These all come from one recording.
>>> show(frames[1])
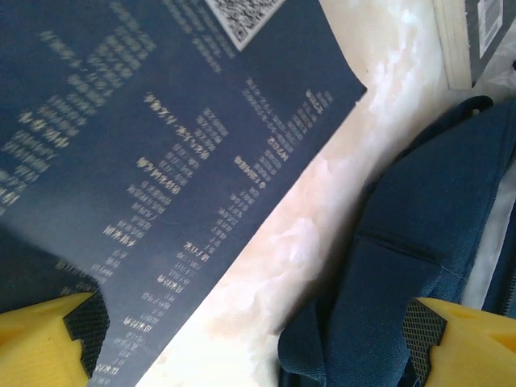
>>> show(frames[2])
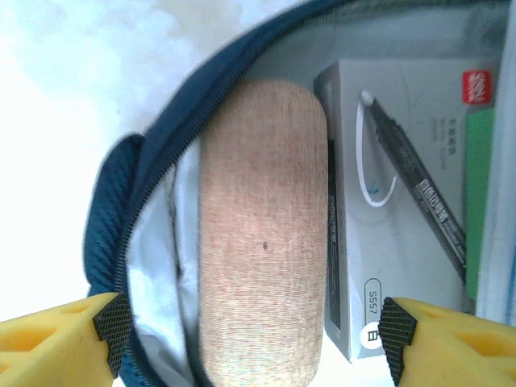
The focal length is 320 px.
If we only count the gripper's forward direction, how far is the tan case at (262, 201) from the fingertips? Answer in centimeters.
5.8 centimetres
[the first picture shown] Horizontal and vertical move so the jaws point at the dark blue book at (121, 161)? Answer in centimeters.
3.6 centimetres left, 4.3 centimetres up
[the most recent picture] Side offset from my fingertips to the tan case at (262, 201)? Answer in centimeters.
0.3 centimetres right
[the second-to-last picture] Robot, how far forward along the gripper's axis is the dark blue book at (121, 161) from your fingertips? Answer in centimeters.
1.1 centimetres
